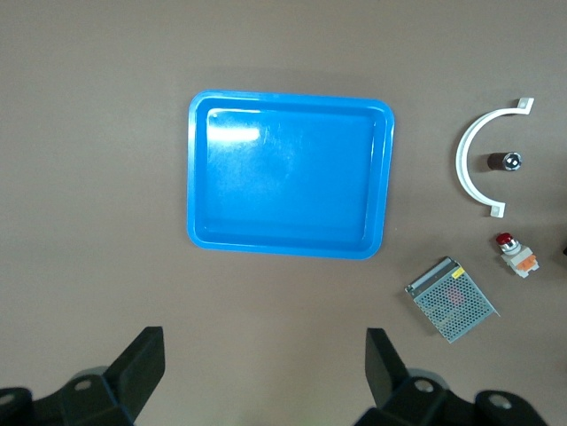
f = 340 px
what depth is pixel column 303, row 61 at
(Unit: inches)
22.2 inches
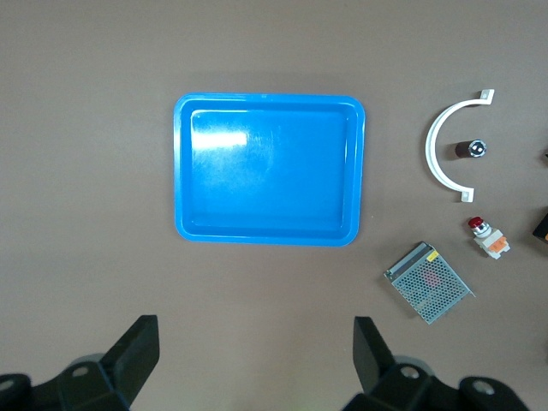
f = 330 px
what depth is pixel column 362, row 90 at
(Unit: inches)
23.3 inches
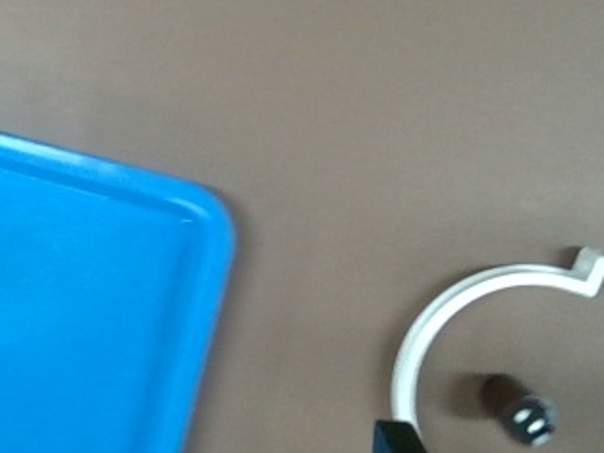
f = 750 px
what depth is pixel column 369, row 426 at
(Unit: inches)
19.4 inches
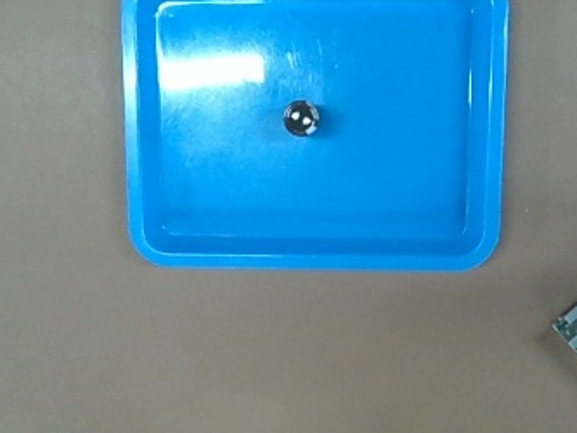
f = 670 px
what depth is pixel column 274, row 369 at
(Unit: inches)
25.8 inches
